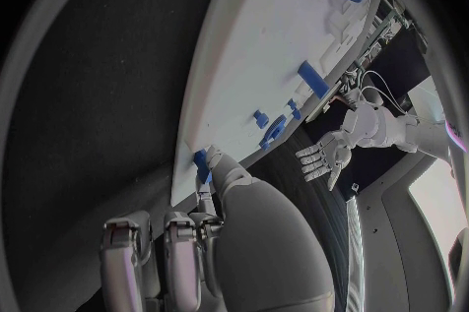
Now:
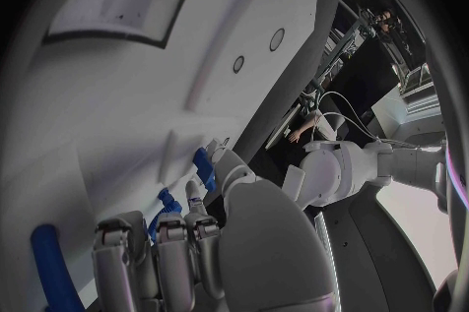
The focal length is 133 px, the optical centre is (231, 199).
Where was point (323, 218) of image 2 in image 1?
[356, 202]
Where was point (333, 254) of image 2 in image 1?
[362, 238]
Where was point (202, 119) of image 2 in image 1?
[318, 68]
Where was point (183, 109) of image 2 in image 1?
[319, 60]
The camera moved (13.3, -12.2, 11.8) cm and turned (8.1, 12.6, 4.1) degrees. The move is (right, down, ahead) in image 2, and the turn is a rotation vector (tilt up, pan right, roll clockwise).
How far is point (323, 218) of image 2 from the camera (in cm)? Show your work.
Same point in image 1: (356, 202)
Lens distortion: too large to triangulate
Depth ≈ 271.4 cm
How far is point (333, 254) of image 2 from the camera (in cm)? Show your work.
Same point in image 1: (362, 238)
Lens distortion: too large to triangulate
Depth ≈ 184.8 cm
